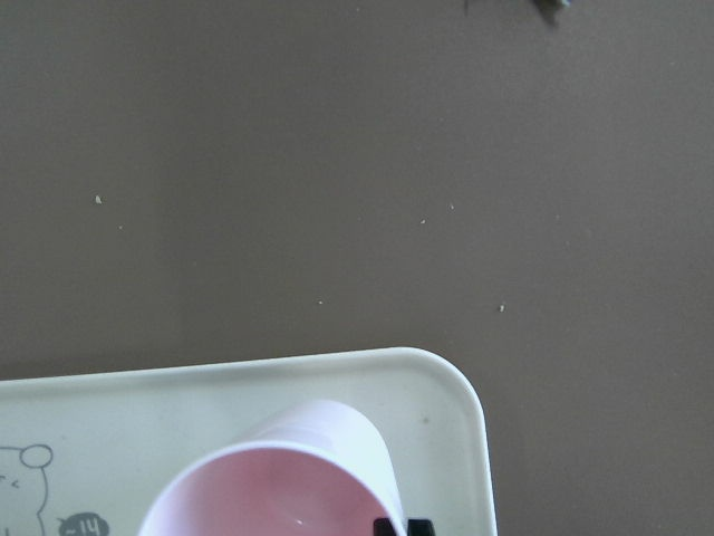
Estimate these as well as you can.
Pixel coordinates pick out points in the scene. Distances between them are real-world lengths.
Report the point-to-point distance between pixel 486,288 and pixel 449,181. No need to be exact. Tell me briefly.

roughly 2 in

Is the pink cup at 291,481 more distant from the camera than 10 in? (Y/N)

N

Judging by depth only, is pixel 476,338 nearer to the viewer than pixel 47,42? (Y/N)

Y

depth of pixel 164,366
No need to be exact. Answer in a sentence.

It's 10 in away.

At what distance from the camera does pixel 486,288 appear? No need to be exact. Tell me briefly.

Roughly 9 in.

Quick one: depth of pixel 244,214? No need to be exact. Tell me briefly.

Somewhere near 10 in.

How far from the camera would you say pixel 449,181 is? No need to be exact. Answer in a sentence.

That's 9 in.

